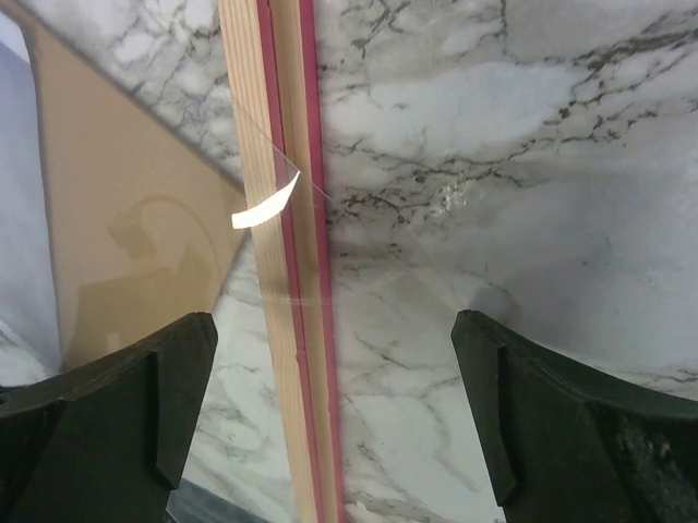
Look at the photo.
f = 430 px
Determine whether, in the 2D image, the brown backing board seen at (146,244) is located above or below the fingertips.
above
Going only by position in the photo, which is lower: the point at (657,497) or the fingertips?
the point at (657,497)
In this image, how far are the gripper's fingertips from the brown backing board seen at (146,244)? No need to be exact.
13 cm
